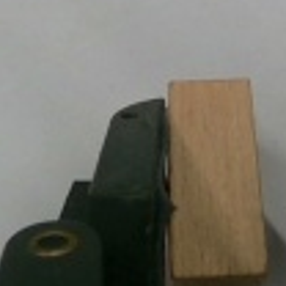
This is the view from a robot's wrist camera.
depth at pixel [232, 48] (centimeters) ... 14.0
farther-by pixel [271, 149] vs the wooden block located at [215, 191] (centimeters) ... 4.4
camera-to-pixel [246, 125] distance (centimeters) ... 8.8
